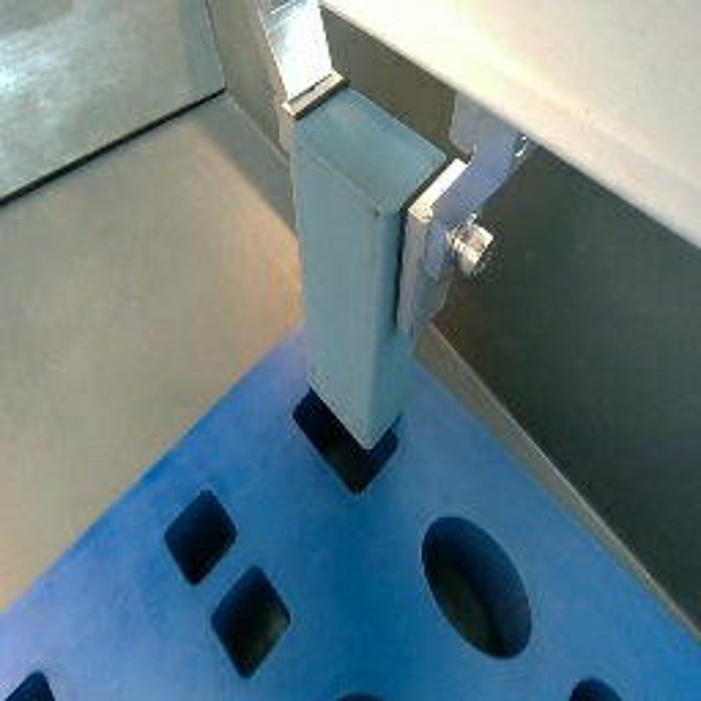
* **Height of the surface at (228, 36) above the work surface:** 0.037 m
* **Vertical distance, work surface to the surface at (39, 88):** 0.036 m
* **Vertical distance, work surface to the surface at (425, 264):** 0.137 m
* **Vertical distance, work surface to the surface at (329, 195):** 0.141 m
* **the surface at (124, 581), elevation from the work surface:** 0.048 m
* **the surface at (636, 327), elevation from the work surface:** 0.069 m
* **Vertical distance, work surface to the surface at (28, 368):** 0.000 m
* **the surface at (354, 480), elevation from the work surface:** 0.000 m
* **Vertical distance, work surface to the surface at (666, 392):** 0.059 m
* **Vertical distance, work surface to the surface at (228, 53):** 0.027 m
